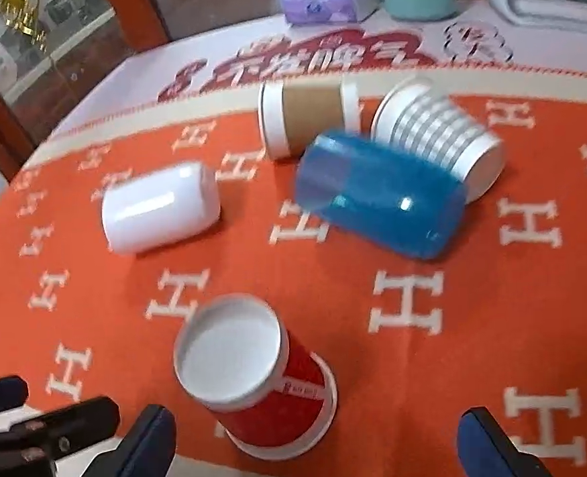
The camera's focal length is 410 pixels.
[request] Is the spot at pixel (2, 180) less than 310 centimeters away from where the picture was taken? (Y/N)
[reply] Y
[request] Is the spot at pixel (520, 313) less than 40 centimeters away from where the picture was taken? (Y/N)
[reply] Y
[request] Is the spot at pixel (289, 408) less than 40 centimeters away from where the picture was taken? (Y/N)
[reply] Y
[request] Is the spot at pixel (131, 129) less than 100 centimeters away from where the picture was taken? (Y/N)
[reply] Y
